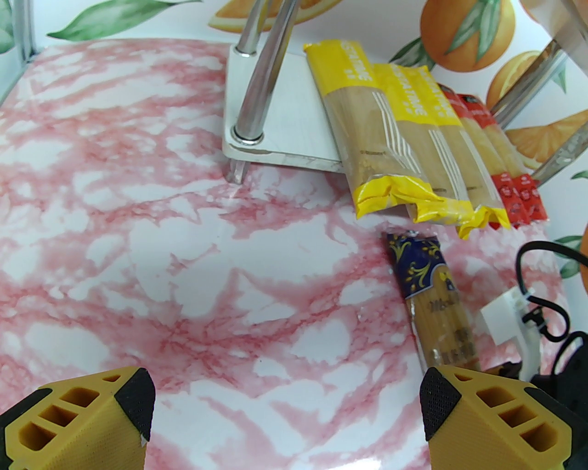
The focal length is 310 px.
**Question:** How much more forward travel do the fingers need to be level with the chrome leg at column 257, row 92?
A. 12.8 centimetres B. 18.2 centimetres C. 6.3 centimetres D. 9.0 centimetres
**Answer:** B

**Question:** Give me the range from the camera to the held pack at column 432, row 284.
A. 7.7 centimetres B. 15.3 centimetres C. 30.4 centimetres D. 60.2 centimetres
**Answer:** C

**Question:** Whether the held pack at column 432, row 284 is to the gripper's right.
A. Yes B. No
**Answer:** A

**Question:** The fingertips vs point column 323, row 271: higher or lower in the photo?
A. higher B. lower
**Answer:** B

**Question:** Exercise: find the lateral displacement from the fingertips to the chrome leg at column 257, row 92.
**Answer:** left 0.8 centimetres

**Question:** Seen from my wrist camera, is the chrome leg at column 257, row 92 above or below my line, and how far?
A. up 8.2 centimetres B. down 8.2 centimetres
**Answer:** A

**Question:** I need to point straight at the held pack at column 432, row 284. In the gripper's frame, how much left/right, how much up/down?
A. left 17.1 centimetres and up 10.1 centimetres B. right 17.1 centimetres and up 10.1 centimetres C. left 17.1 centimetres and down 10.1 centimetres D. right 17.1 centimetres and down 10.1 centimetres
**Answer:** D

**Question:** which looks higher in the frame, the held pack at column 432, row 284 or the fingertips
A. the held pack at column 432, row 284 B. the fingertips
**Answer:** A

